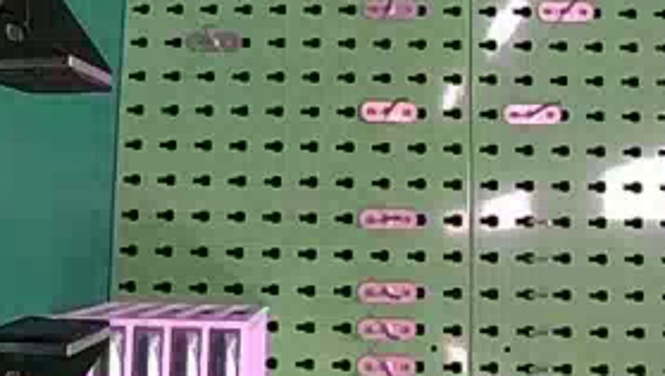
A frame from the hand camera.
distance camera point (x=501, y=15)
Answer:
Approximately 736mm.
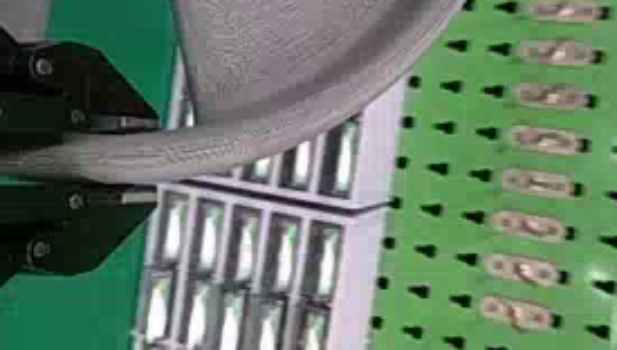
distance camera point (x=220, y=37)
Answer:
Approximately 152mm.
